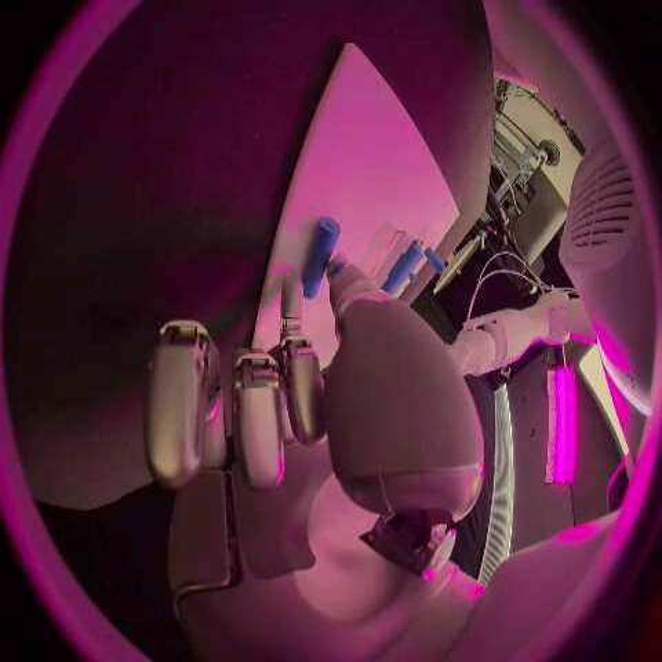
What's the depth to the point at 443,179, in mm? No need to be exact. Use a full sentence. Relative to the camera, the point at 443,179 sits at a depth of 162 millimetres.
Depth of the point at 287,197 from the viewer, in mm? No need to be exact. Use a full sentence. From the lens, the point at 287,197 is about 86 millimetres away.
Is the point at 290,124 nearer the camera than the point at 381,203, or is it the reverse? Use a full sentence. In the depth comparison of the point at 290,124 and the point at 381,203, the closer one is the point at 290,124.
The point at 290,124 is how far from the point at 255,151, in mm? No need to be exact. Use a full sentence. Between the point at 255,151 and the point at 290,124, the distance is 18 millimetres.
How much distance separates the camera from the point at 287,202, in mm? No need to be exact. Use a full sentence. The camera is separated from the point at 287,202 by 87 millimetres.
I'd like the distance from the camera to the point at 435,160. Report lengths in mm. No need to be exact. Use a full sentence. The photo places the point at 435,160 at a depth of 129 millimetres.
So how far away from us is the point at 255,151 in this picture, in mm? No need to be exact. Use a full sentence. The distance from the camera to the point at 255,151 comes out to 61 millimetres.
